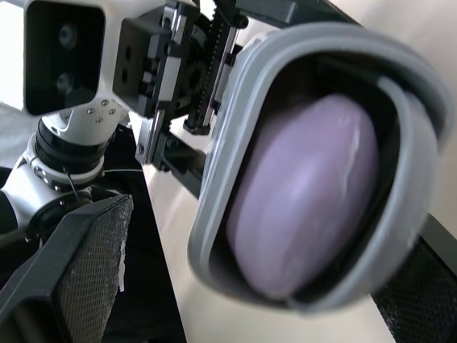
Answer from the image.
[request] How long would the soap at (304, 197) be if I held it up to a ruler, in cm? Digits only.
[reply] 4.0
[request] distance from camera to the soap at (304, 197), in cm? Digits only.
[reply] 5.4
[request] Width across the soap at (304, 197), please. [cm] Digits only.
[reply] 2.2
